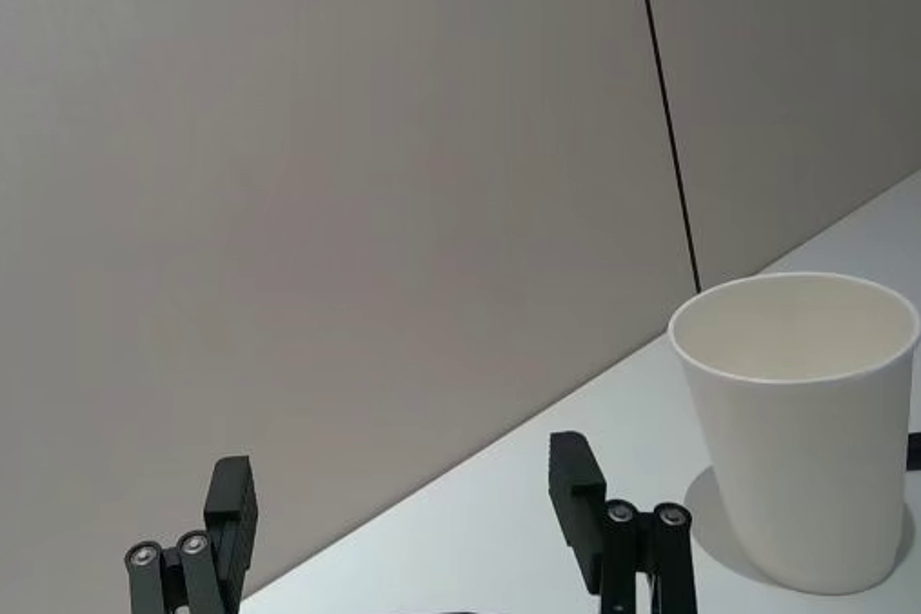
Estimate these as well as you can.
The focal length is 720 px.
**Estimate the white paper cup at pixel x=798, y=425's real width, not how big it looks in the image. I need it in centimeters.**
7.5

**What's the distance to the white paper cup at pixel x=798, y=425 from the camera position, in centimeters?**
25.1

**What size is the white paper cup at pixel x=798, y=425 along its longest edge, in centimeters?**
12.6

